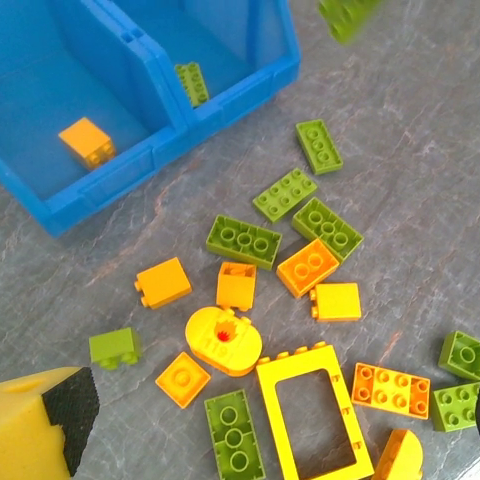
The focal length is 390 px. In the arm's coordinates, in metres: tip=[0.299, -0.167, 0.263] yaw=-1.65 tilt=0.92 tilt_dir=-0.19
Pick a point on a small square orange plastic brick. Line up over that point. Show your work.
Small square orange plastic brick: at (183, 379)
Spot straight below the gripper: (248, 419)
Error right in the picture ≈ -0.054 m
Error up in the picture ≈ 0.030 m
Picture right, in the arm's axes = (cos(yaw), sin(yaw)) = (cos(-1.65), sin(-1.65)) = (-0.079, -0.997)
Picture up, in the arm's axes = (-sin(yaw), cos(yaw)) = (0.997, -0.079)
Move = error right · picture right + error up · picture up = -0.054 · (-0.079, -0.997) + 0.030 · (0.997, -0.079) = (0.034, 0.051) m
New position = tip + move = (0.299, -0.167) + (0.034, 0.051) = (0.333, -0.116) m
Distance to move = √(0.034² + 0.051²) = 0.061 m
Lined up to begin with (within 0.02 m)? 0.061 ≥ 0.02, so no
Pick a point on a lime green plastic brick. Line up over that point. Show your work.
Lime green plastic brick: at (239, 460)
Spot straight below the gripper: (248, 419)
Error right in the picture ≈ -0.006 m
Error up in the picture ≈ -0.028 m
Picture right, in the arm's axes = (cos(yaw), sin(yaw)) = (cos(-1.65), sin(-1.65)) = (-0.079, -0.997)
Picture up, in the arm's axes = (-sin(yaw), cos(yaw)) = (0.997, -0.079)
Move = error right · picture right + error up · picture up = -0.006 · (-0.079, -0.997) + (-0.028) · (0.997, -0.079) = (-0.027, 0.008) m
New position = tip + move = (0.299, -0.167) + (-0.027, 0.008) = (0.272, -0.159) m
Distance to move = √((-0.027)² + 0.008²) = 0.028 m
Lined up to begin with (within 0.02 m)? 0.028 ≥ 0.02, so no
